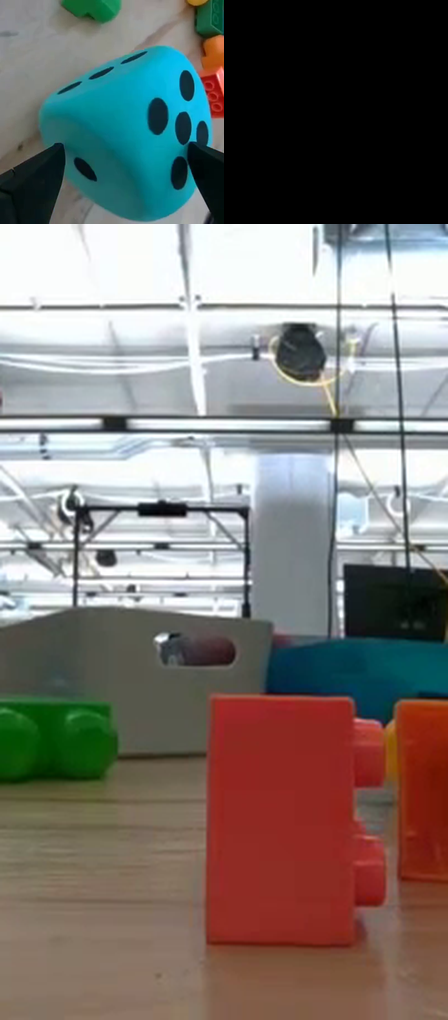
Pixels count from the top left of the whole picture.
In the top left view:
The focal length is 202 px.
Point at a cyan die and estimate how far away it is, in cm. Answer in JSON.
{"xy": [123, 131], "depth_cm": 8.4}
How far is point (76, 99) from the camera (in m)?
0.094
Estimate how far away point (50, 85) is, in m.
0.153
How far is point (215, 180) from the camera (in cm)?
8.3
